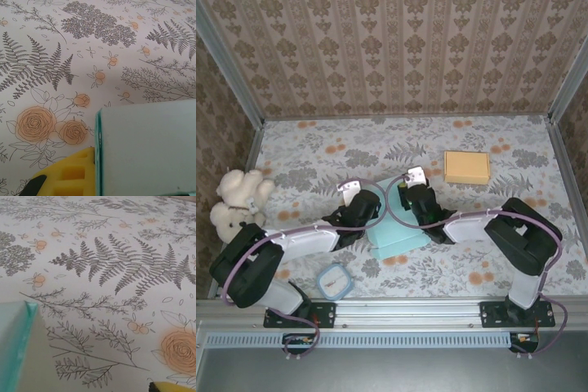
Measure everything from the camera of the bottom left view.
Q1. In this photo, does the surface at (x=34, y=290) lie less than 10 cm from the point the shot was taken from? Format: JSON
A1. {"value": false}

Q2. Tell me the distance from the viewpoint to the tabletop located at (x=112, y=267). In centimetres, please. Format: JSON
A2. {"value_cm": 28.7}

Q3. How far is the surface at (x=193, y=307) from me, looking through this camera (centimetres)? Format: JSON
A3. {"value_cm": 25.6}

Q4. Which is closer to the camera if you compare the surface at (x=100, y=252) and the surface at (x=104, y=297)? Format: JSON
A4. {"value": "surface at (x=104, y=297)"}

